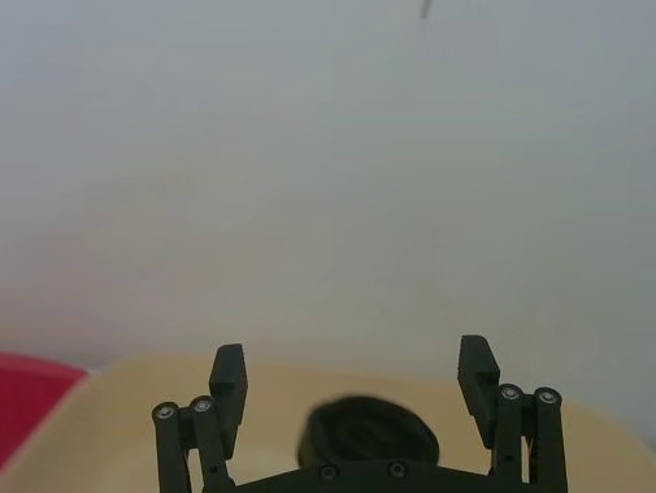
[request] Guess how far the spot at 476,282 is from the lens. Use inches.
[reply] About 15.2 in.
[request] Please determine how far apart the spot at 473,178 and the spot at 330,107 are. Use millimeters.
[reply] About 110 mm.
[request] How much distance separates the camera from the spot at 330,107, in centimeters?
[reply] About 34.6 cm.
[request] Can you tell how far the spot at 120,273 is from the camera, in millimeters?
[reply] About 415 mm.
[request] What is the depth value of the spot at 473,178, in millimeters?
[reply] About 355 mm.
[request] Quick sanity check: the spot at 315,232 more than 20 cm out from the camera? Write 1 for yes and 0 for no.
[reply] 1
